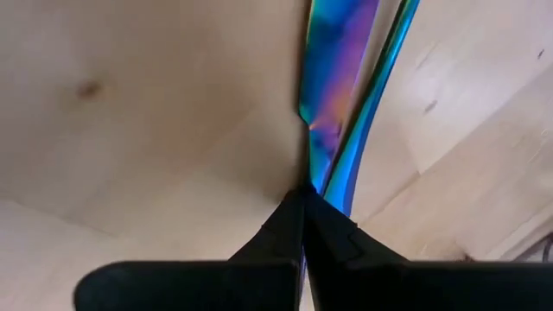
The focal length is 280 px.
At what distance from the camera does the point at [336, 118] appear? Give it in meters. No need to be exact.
0.10 m

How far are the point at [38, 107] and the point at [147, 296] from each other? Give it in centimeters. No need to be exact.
6 cm

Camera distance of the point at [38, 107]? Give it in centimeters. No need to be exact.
6 cm

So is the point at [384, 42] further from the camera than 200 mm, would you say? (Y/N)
N

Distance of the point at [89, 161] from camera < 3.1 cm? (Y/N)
N

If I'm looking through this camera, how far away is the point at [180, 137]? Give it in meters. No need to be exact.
0.08 m

